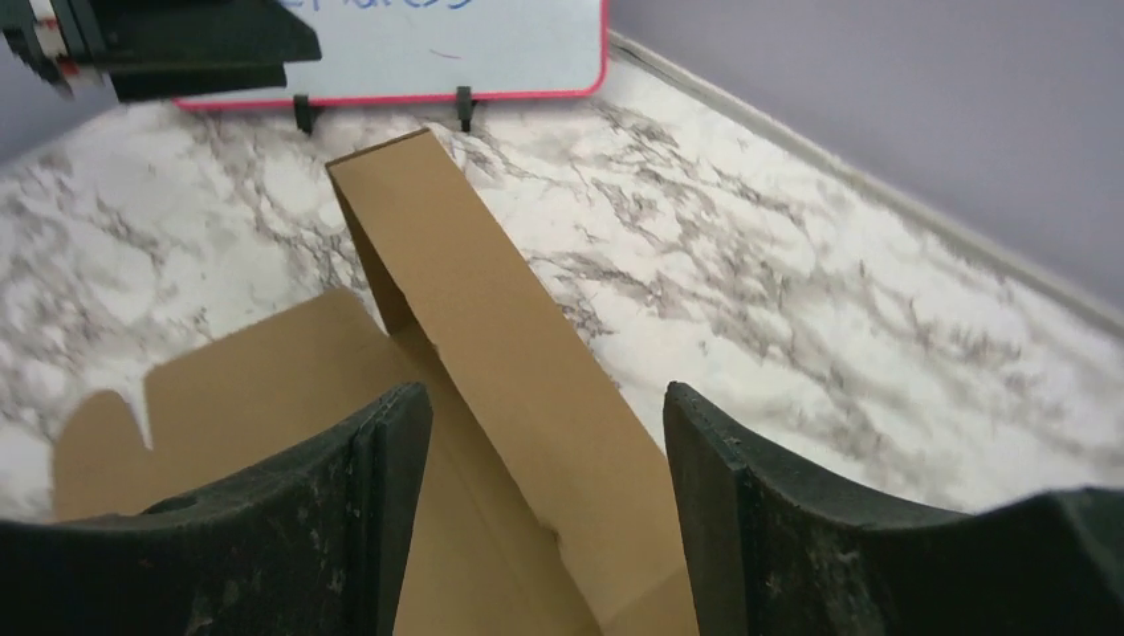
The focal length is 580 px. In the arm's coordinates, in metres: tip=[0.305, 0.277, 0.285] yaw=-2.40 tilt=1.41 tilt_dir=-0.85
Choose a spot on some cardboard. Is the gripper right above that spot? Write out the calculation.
Cardboard: at (544, 520)
Spot straight below the gripper: (526, 481)
Offset right in the picture ≈ 0.007 m
Offset up in the picture ≈ -0.015 m
Picture right, in the arm's axes = (cos(yaw), sin(yaw)) = (cos(-2.40), sin(-2.40)) = (-0.737, -0.675)
Picture up, in the arm's axes = (-sin(yaw), cos(yaw)) = (0.675, -0.737)
Move = offset right * picture right + offset up * picture up = 0.007 * (-0.737, -0.675) + (-0.015) * (0.675, -0.737) = (-0.015, 0.006) m
Target = tip + move = (0.305, 0.277) + (-0.015, 0.006) = (0.290, 0.283) m
Distance to move = sqrt((-0.015)^2 + 0.006^2) = 0.016 m
Lined up (within 0.02 m)? 0.016 < 0.02, so yes
